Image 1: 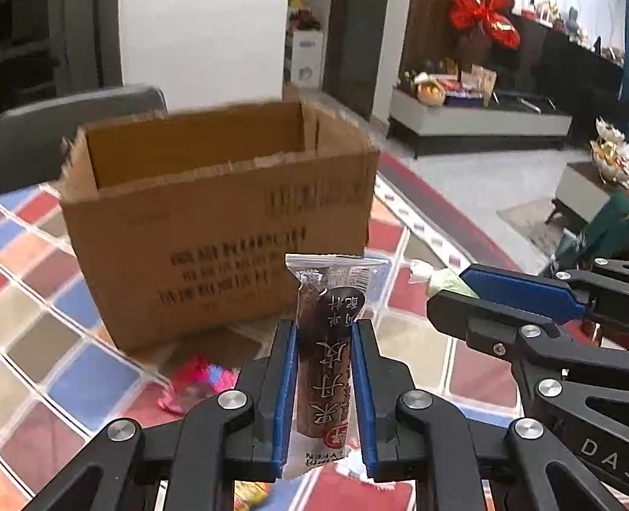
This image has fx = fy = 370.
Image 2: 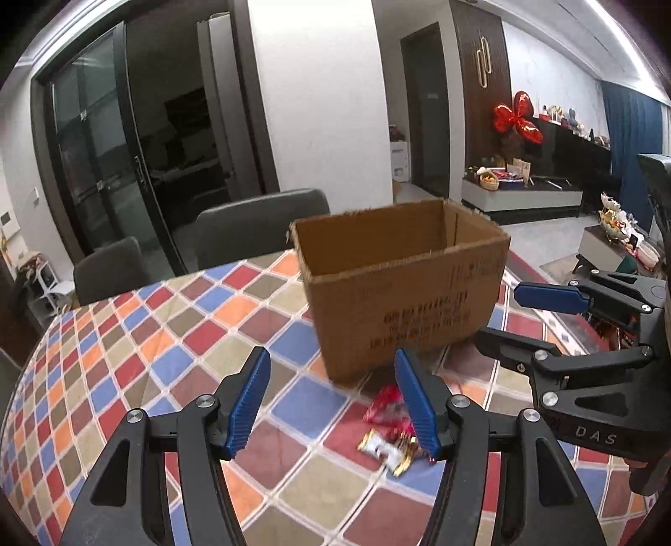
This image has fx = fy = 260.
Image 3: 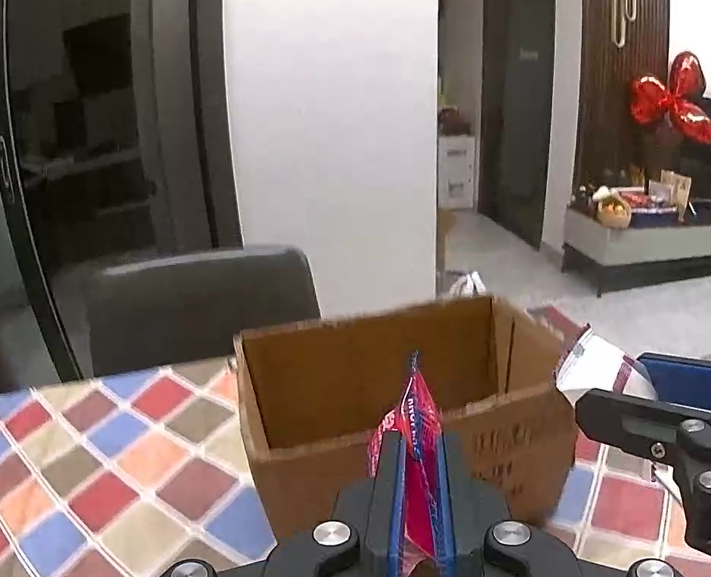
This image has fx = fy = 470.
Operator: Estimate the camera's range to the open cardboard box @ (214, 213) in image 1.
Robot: 234 mm
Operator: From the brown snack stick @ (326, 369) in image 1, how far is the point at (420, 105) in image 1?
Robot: 2271 mm
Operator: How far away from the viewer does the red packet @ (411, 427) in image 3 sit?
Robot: 114 mm
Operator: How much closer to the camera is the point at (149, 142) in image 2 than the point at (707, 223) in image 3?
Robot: 976 mm
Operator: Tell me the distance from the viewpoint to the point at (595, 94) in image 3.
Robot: 2072 mm
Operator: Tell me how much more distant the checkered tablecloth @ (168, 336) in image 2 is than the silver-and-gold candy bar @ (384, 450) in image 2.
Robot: 180 mm
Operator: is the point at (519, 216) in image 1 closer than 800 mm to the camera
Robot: no
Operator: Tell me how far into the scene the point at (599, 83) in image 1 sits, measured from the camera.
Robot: 2717 mm
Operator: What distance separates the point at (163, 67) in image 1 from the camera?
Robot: 1067 mm
